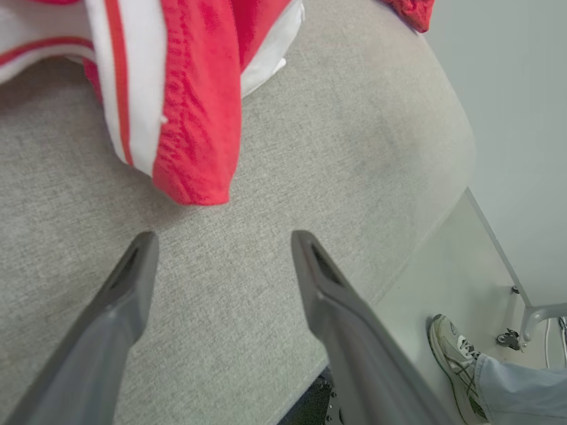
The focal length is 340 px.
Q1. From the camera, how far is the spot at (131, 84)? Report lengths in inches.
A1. Roughly 3.3 in.

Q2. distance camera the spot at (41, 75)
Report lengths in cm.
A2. Roughly 11.5 cm.

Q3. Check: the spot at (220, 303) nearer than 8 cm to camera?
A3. Nope.

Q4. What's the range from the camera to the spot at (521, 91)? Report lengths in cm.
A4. Roughly 108.8 cm.

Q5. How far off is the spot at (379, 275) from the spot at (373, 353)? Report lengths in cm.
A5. Roughly 18.2 cm.

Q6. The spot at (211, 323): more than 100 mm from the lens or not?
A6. Yep.

